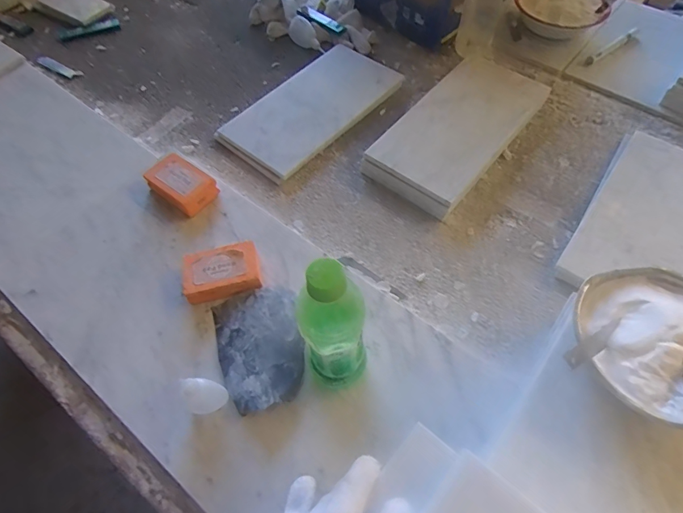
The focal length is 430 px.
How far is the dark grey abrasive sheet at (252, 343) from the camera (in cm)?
48.8
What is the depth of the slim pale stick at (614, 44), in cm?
77.6
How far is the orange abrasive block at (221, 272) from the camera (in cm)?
53.1
